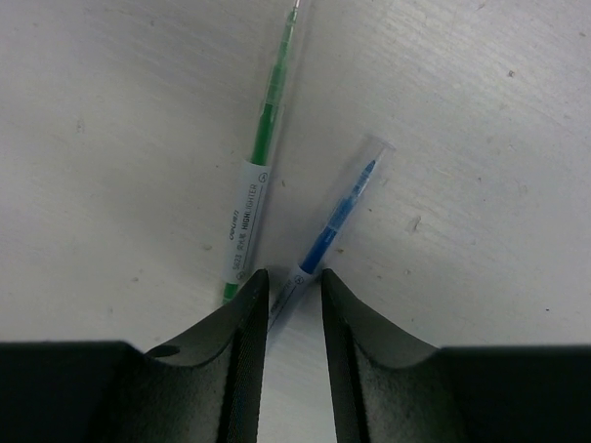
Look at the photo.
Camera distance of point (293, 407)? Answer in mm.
Around 180 mm.
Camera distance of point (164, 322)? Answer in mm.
Around 163 mm.
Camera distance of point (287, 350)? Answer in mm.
Around 165 mm.
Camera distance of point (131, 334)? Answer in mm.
Around 168 mm.
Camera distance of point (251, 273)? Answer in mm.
Around 149 mm.
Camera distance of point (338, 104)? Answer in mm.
Around 120 mm.
